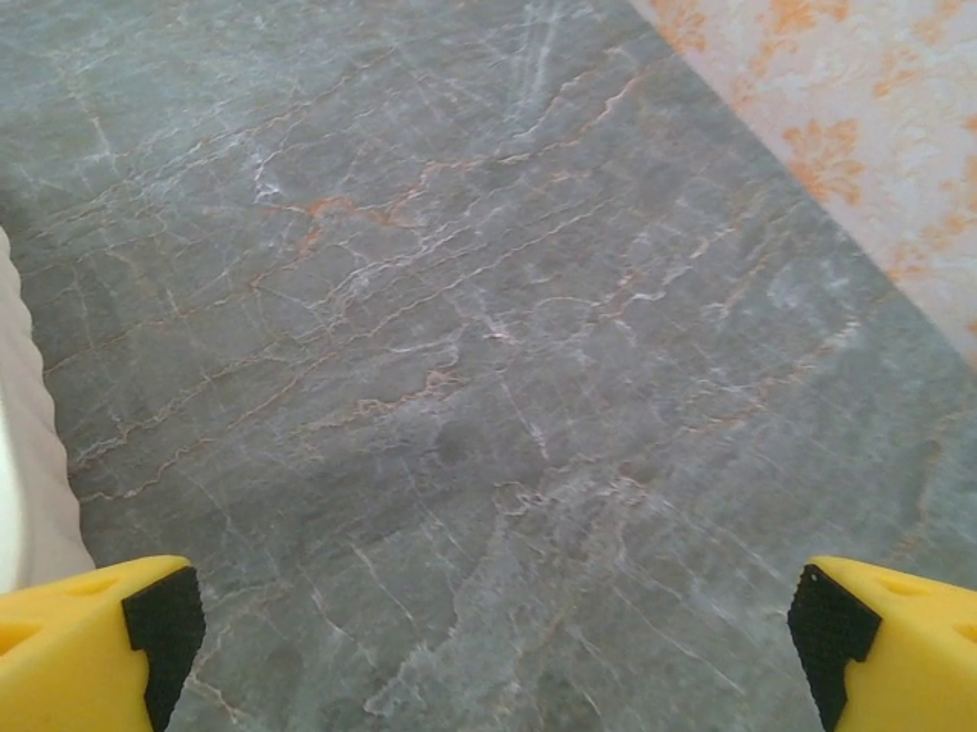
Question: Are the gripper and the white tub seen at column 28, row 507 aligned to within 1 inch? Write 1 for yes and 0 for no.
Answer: 0

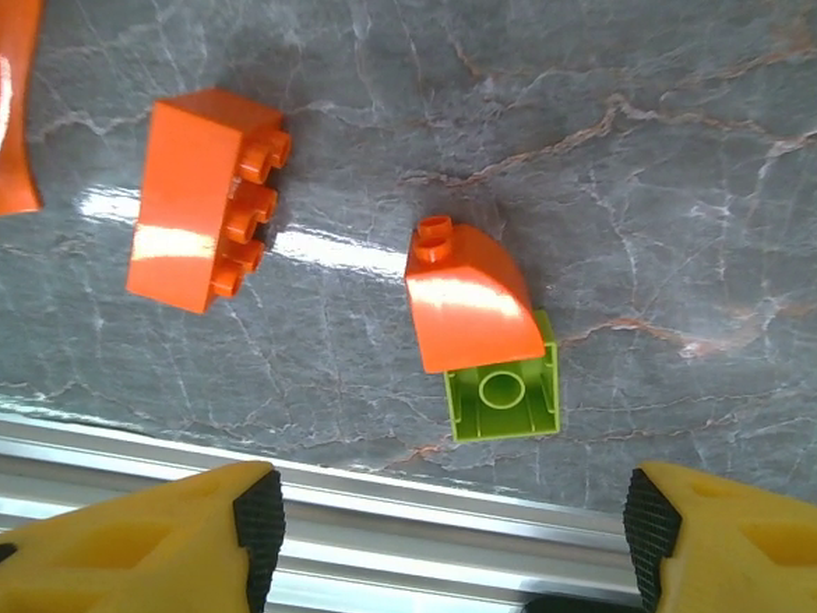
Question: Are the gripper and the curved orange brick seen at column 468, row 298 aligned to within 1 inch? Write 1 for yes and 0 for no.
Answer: 1

